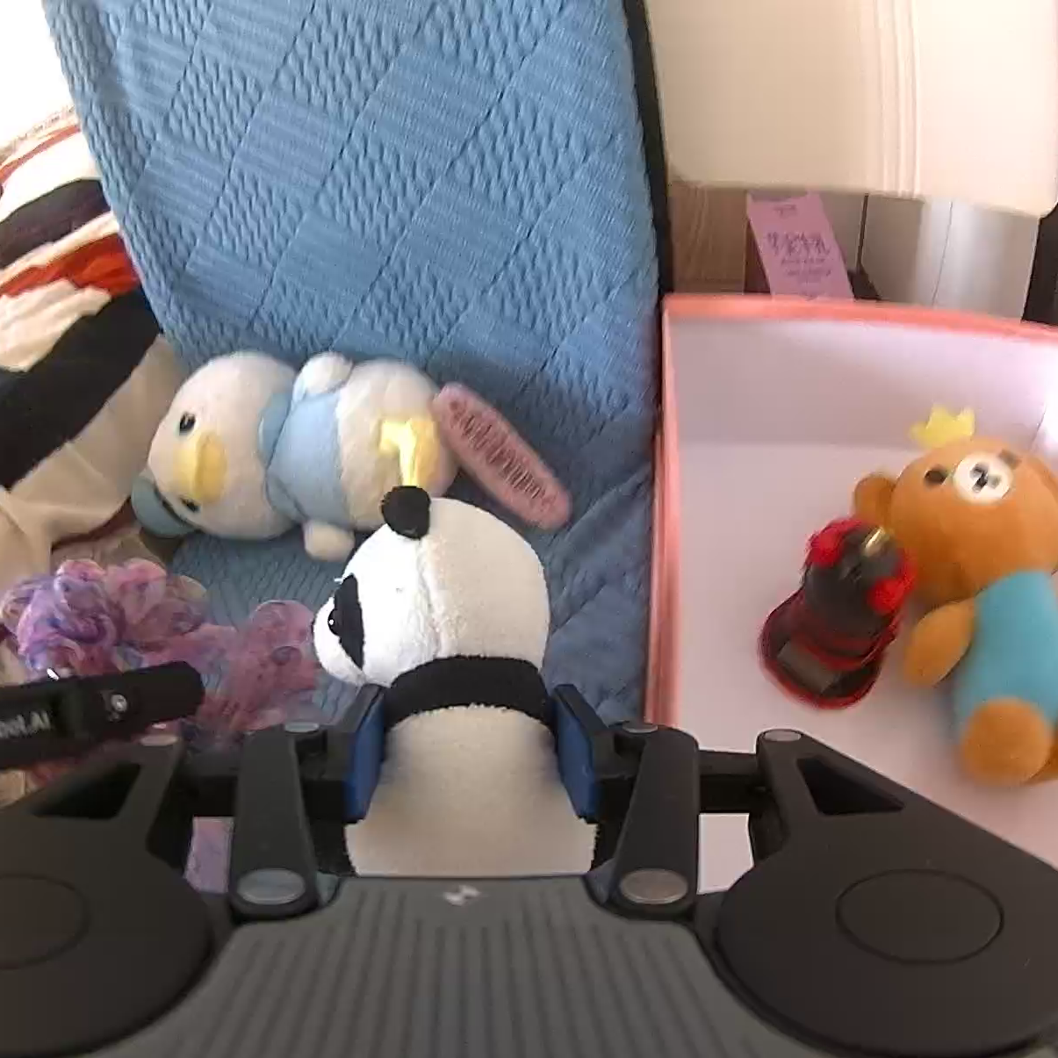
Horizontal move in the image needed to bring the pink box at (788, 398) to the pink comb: left.
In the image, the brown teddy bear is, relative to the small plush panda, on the right.
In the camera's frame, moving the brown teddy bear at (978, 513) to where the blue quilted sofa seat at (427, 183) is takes 28.1 centimetres left, 18.0 centimetres up and 5.6 centimetres forward.
